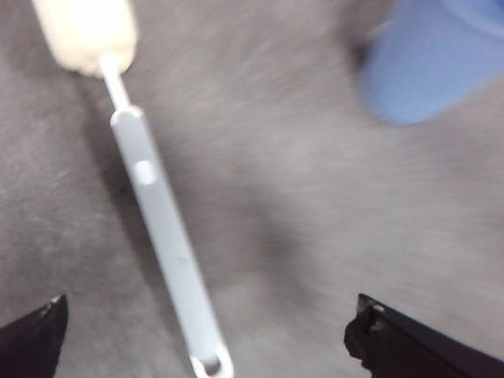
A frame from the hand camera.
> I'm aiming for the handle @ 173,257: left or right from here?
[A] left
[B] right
[A] left
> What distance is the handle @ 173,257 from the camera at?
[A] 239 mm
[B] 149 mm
[A] 239 mm
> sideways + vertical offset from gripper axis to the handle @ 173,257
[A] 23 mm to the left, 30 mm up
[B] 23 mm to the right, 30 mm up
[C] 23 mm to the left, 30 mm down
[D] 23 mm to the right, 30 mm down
[C] 23 mm to the left, 30 mm down
